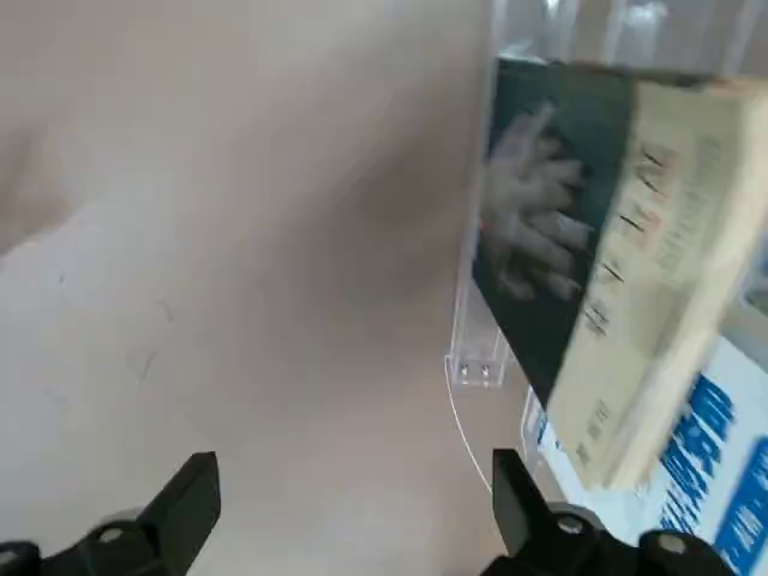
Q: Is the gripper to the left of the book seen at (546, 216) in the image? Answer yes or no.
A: Yes.
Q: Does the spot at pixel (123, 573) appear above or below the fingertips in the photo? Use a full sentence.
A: In the photo, the spot at pixel (123, 573) is below the fingertips.
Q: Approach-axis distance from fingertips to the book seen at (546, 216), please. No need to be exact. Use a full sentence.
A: The approach depth from the fingertips to the book seen at (546, 216) is about 4 inches.
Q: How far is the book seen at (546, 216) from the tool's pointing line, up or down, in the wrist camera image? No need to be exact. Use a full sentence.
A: The vertical component of the book seen at (546, 216)'s offset from the gripper axis, in the wrist image, is 3 inches up.
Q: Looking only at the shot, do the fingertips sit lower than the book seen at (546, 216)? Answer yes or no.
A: Yes.
